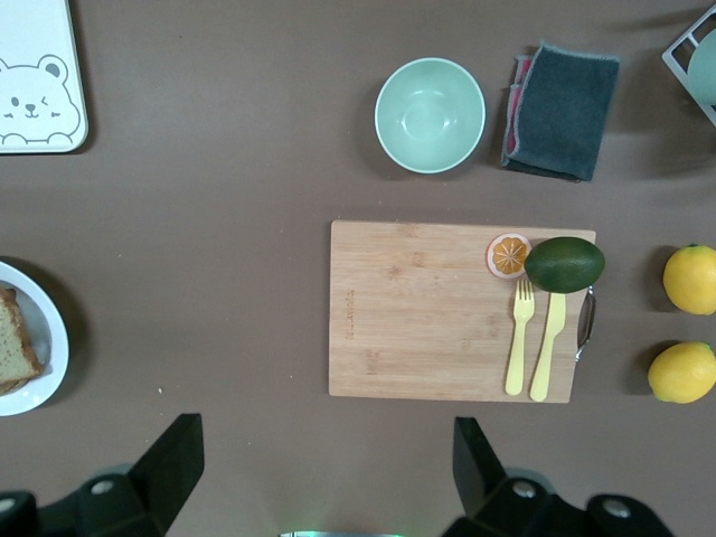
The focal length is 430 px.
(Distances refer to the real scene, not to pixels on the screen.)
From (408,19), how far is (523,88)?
0.503 ft

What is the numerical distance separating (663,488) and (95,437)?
83.4 cm

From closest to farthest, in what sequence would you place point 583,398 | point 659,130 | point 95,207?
point 659,130 → point 95,207 → point 583,398

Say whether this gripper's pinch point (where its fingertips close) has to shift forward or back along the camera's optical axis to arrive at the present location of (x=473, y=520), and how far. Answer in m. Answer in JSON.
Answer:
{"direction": "back", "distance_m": 0.075}

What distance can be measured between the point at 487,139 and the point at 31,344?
66.7cm

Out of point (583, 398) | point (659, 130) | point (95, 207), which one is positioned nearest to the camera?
point (659, 130)

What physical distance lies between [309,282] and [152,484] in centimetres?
45.6

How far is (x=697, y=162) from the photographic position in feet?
1.713

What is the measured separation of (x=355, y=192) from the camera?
1.773 ft

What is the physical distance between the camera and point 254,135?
0.528 metres

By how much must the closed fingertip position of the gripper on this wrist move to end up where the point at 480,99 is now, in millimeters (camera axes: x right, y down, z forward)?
(138, -242, 295)

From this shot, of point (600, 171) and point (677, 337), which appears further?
point (677, 337)

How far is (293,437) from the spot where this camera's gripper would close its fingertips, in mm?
499

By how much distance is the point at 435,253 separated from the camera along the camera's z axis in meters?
0.542

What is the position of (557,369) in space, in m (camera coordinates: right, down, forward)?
(0.263, 0.132, 0.574)

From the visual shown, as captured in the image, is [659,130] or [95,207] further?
[95,207]

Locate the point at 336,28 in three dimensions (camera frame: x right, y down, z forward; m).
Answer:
(-0.028, -0.281, 0.499)

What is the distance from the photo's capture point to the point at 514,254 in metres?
0.536

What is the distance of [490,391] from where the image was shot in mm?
584

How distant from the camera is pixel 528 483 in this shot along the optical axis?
4.14 inches

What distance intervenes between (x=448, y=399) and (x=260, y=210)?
354 mm

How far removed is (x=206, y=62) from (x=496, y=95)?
1.135 ft

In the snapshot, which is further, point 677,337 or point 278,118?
point 677,337

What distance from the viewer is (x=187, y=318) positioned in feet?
1.912

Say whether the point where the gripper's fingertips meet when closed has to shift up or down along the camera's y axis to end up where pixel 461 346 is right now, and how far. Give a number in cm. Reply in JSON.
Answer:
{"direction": "down", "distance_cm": 4.0}

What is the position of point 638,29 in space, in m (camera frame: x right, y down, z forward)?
(0.318, -0.276, 0.491)

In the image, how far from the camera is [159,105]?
20.56 inches
